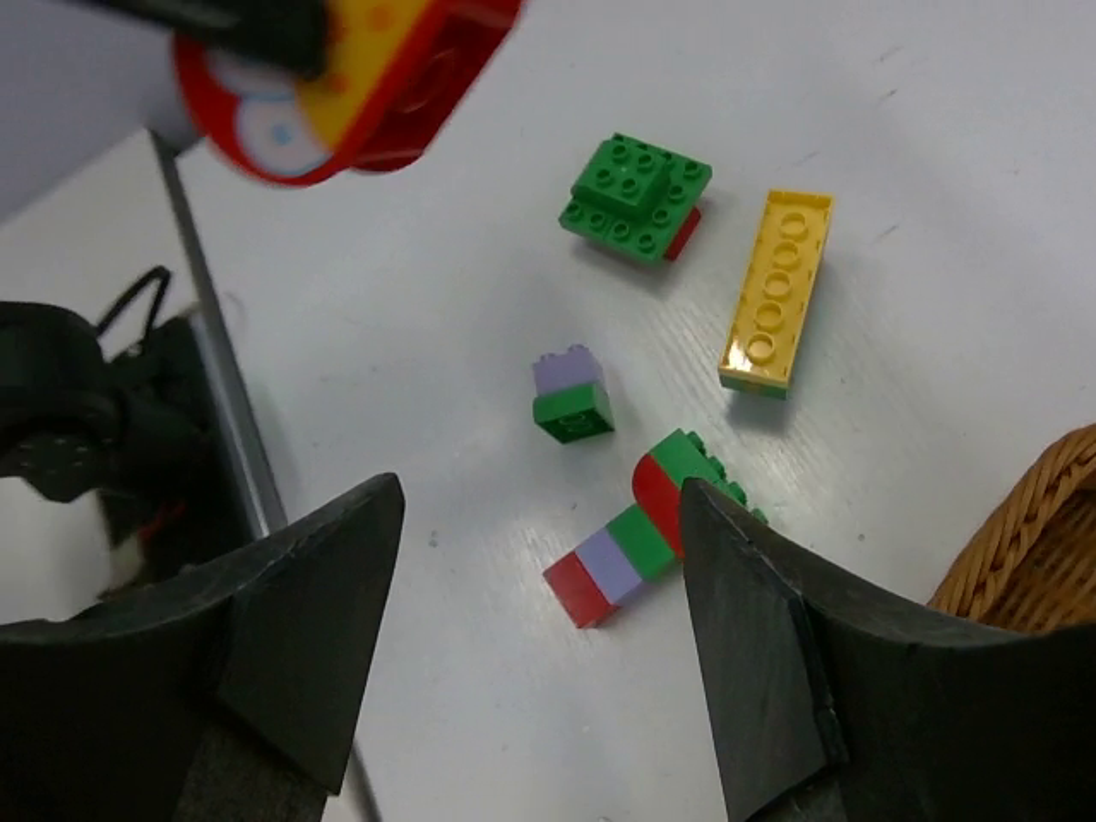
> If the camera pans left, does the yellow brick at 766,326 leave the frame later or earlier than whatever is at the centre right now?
earlier
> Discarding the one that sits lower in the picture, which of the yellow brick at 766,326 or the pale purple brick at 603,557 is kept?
the yellow brick
